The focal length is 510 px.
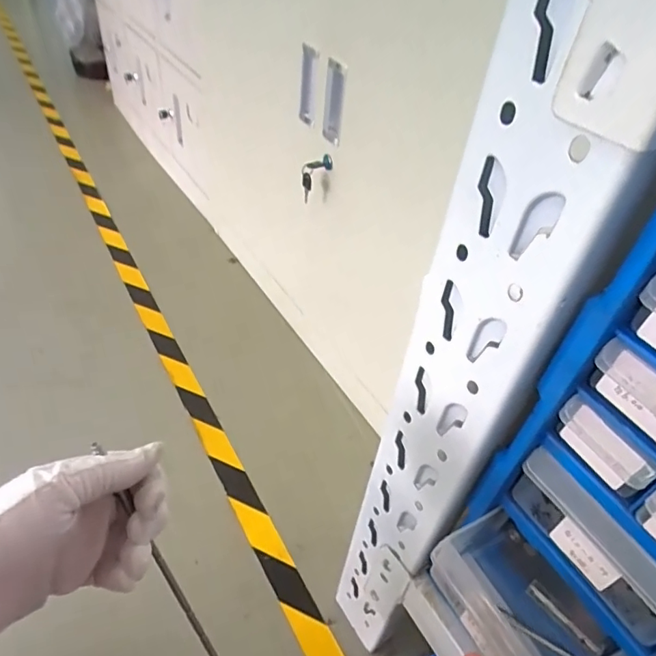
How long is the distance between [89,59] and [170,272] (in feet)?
1.993

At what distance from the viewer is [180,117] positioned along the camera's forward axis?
1.095 meters

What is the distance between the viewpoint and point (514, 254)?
0.822 feet

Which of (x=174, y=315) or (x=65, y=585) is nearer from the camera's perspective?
(x=65, y=585)

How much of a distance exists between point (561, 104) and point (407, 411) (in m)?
0.234

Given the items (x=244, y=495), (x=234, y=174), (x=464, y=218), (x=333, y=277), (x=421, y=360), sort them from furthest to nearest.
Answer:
(x=333, y=277) → (x=234, y=174) → (x=244, y=495) → (x=421, y=360) → (x=464, y=218)

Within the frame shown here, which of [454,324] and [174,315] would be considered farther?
[174,315]

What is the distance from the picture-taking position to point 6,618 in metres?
0.239

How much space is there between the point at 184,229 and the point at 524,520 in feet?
3.573

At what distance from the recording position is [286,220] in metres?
1.271

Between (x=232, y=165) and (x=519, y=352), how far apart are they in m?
1.006

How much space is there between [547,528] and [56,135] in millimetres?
1392

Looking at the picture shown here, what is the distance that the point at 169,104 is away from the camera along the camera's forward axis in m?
1.077

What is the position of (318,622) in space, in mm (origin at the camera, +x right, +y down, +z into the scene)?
(-12, 383, 658)

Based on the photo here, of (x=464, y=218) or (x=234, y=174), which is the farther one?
(x=234, y=174)

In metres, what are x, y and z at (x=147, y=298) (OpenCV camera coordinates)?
(-0.376, -0.062, 1.056)

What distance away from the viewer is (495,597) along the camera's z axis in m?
0.372

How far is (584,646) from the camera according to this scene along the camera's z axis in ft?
1.130

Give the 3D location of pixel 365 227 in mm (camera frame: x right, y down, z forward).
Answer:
(89, -239, 1206)

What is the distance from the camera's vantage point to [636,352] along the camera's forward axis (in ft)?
0.781

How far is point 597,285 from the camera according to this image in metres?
0.240

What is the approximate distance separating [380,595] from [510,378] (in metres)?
0.350

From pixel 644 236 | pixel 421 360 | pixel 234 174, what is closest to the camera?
pixel 644 236
